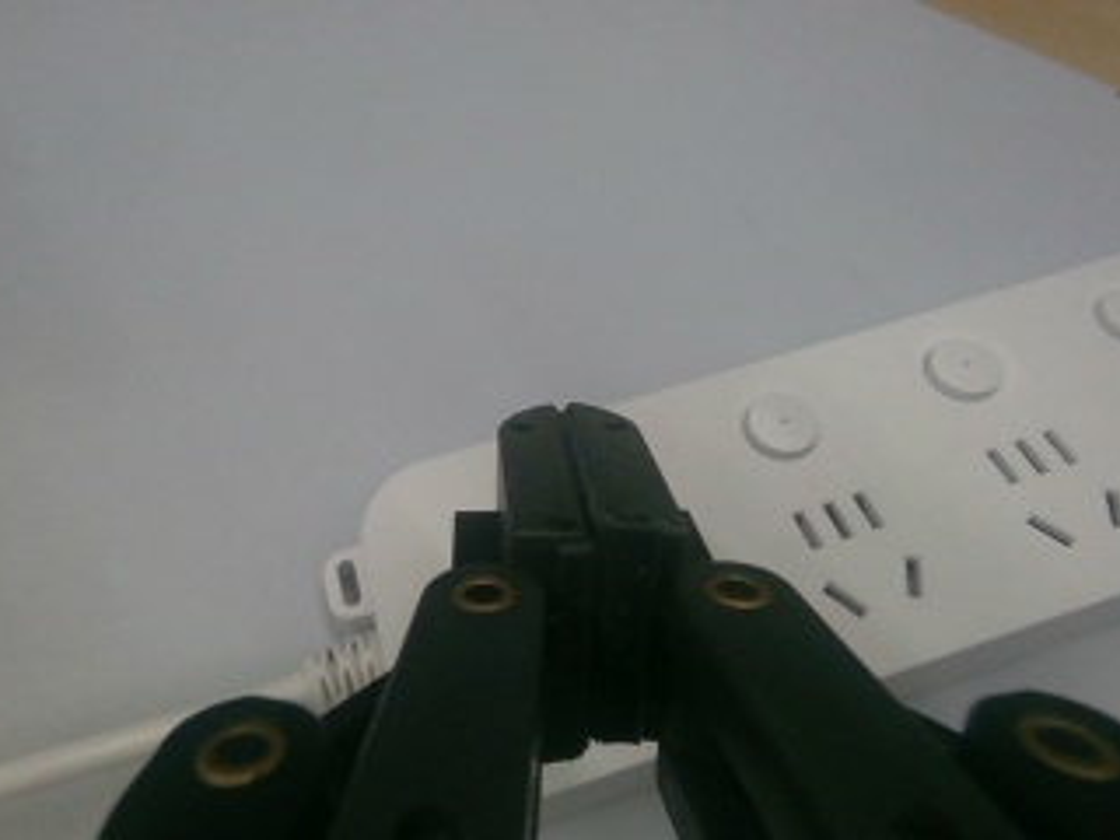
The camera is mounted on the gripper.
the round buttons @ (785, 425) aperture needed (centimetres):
1.5
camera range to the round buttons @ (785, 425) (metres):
0.154
